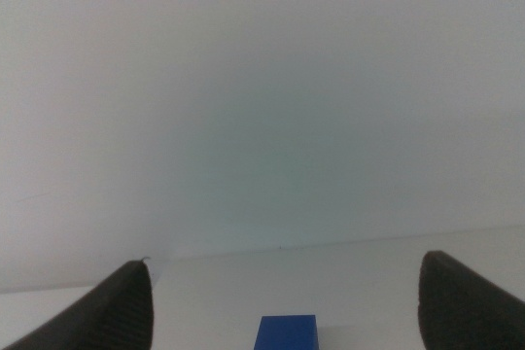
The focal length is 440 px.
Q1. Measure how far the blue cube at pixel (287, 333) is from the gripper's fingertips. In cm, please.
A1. 28 cm.

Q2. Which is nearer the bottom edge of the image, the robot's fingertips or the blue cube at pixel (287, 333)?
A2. The blue cube at pixel (287, 333).

